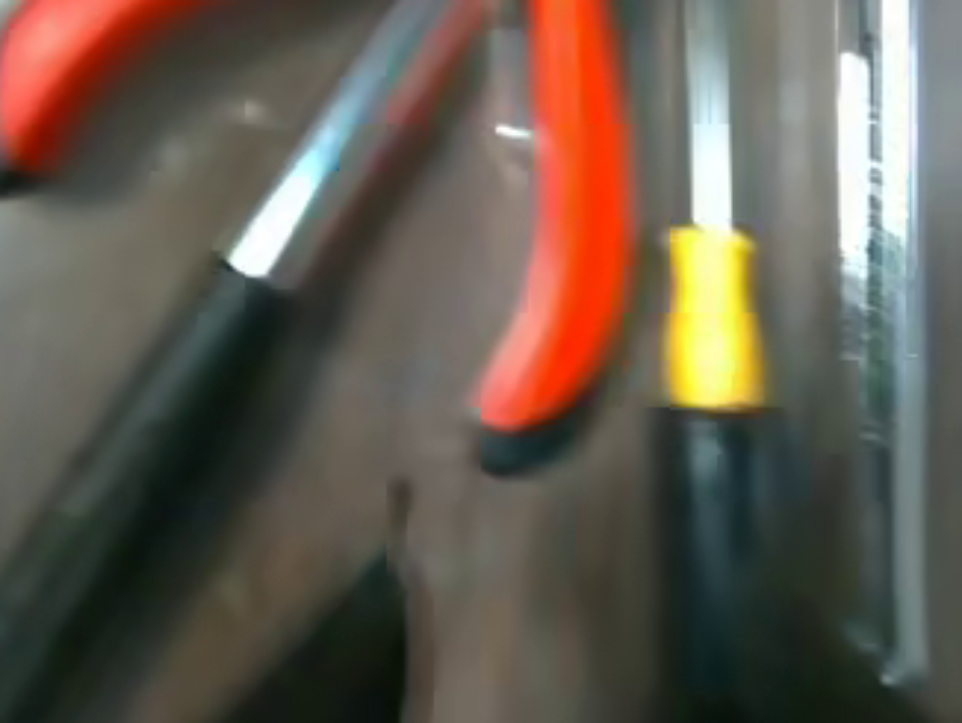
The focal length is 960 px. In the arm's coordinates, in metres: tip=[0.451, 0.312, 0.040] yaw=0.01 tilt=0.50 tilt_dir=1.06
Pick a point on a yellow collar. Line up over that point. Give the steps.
Yellow collar: pixel (706, 308)
Spot straight below the gripper: (486, 518)
Offset right in the image ~ 0.031 m
Offset up in the image ~ 0.030 m
Image right, in the arm's axes = (cos(yaw), sin(yaw)) = (cos(0.01), sin(0.01)) = (1.000, 0.010)
Image up, in the arm's axes = (-sin(yaw), cos(yaw)) = (-0.010, 1.000)
Move = offset right * image right + offset up * image up = 0.031 * (1.000, 0.010) + 0.030 * (-0.010, 1.000) = (0.031, 0.030) m
Target = tip + move = (0.451, 0.312) + (0.031, 0.030) = (0.482, 0.342) m
Distance to move = sqrt(0.031**2 + 0.030**2) = 0.043 m
Already lined up (within 0.02 m)? 0.043 >= 0.02, so no
